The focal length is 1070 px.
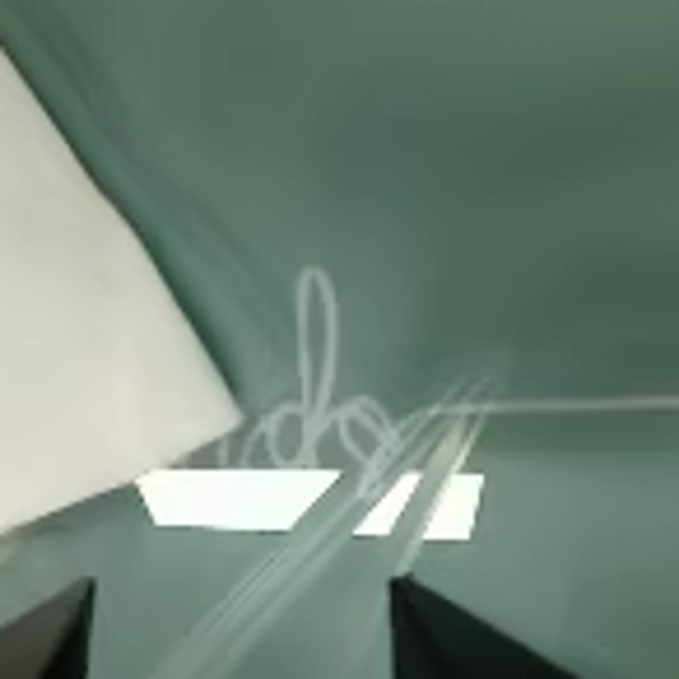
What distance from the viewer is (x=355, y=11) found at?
0.536ft

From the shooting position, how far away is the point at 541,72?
0.15 metres

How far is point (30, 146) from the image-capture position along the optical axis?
0.21 m

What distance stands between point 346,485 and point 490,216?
69 mm

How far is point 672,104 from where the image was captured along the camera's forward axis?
14.8 centimetres

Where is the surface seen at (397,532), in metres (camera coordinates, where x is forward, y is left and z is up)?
(0.212, -0.012, -0.038)

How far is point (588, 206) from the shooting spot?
160 mm

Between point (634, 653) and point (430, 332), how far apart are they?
7.1 centimetres

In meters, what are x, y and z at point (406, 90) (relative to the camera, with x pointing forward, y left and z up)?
(0.166, -0.010, 0.038)

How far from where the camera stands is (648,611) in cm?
19.0

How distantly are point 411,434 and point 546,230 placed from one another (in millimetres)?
50

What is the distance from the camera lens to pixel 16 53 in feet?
0.66

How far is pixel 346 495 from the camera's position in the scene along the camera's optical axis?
0.21 meters

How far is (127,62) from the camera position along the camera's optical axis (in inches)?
7.45

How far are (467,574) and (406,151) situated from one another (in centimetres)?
8.5

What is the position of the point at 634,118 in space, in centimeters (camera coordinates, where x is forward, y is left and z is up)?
(15.1, -4.0, 3.0)

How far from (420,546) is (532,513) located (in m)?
0.03

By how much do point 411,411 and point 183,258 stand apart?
5.3 centimetres
